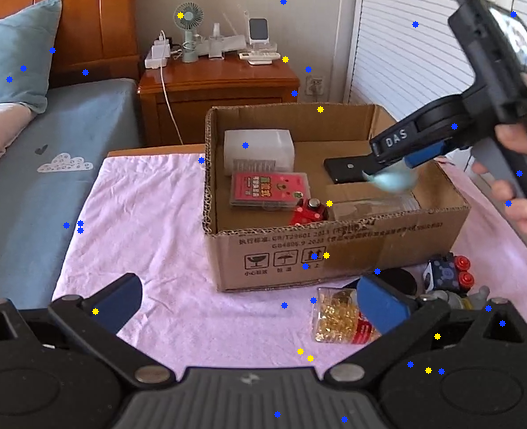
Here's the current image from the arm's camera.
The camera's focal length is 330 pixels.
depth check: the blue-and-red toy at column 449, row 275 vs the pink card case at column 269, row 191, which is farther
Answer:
the pink card case
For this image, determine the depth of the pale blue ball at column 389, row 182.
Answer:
0.278 meters
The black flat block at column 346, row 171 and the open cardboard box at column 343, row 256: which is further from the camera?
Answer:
the black flat block
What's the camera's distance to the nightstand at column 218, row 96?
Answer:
0.895 meters
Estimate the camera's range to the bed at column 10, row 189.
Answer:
0.510 meters
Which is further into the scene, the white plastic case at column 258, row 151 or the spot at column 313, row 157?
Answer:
the spot at column 313, row 157
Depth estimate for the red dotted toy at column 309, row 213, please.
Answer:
0.284 meters
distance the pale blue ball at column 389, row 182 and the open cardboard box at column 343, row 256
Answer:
0.077 meters
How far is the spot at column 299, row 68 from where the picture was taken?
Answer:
1.275 meters
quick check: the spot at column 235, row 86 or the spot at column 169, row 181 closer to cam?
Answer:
the spot at column 169, row 181
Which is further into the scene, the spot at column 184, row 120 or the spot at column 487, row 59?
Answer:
the spot at column 184, row 120
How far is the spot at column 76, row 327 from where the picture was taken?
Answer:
0.073 meters
